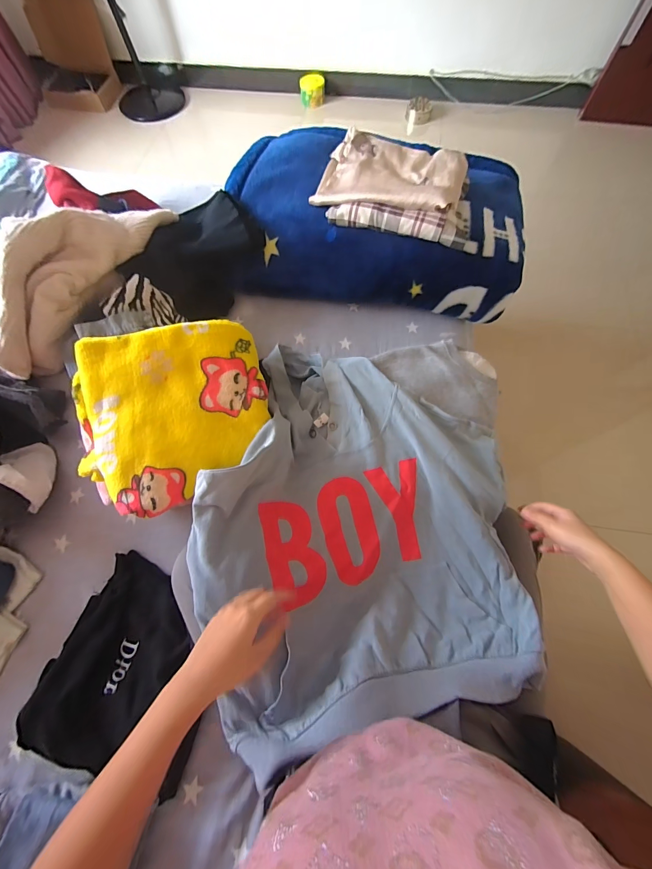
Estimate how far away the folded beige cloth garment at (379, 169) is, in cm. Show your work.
Edges: (325, 167), (467, 174)
Actual size ~ 29.4 cm
Size in pixels = sqrt((467 - 325)**2 + (174 - 167)**2) = 142 px
Focal length ~ 330 px
Distance from the camera = focal length * actual size / size in pixels = 330 * 29.4 / 142 = 68.3 cm
